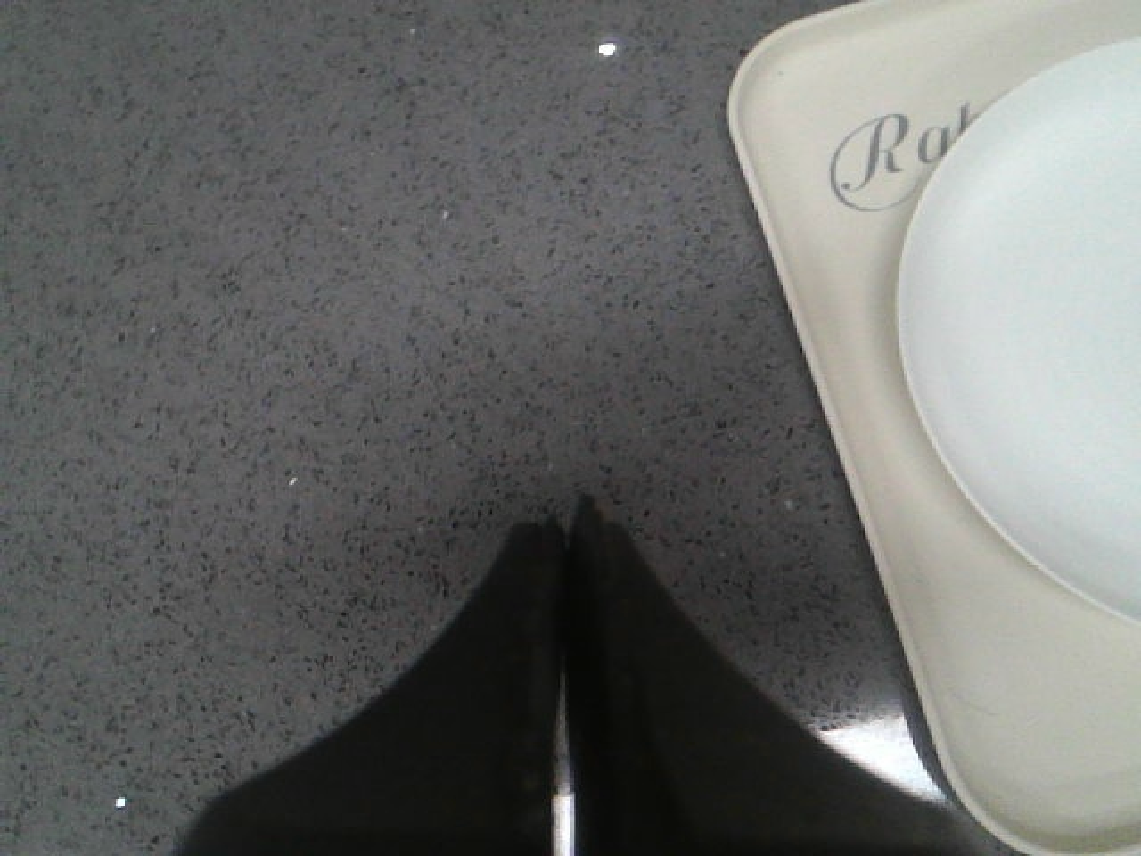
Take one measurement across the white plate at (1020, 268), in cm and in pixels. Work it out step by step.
Real size: about 15.1 cm
Edge pixels: (1019, 86), (1019, 550)
Size in the image = 550 - 86 = 464 px
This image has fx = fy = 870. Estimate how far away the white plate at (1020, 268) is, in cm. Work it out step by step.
Depth = focal length * real size / size in the image = 870 * 15.1 / 464 = 28.3 cm
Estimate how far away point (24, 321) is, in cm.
32.9
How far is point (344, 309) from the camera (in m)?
0.315
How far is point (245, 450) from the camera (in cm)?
30.5
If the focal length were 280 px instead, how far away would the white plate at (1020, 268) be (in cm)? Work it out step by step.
Depth = focal length * real size / size in the image = 280 * 15.1 / 464 = 9.1 cm
